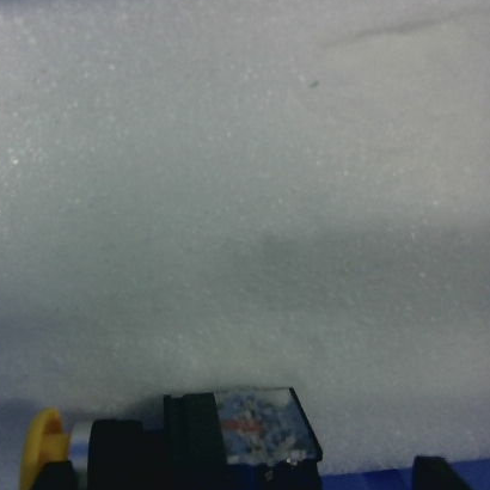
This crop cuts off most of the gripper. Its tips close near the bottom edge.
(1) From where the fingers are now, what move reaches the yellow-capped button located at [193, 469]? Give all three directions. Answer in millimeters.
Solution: Left by 13 mm; up by 11 mm; back by 20 mm
